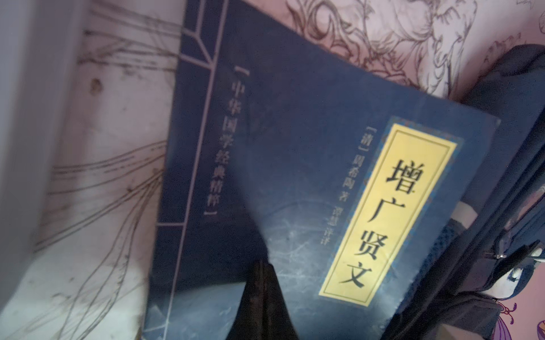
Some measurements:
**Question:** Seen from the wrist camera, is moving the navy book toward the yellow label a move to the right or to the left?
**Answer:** right

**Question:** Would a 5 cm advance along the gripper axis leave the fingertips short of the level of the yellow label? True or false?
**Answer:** false

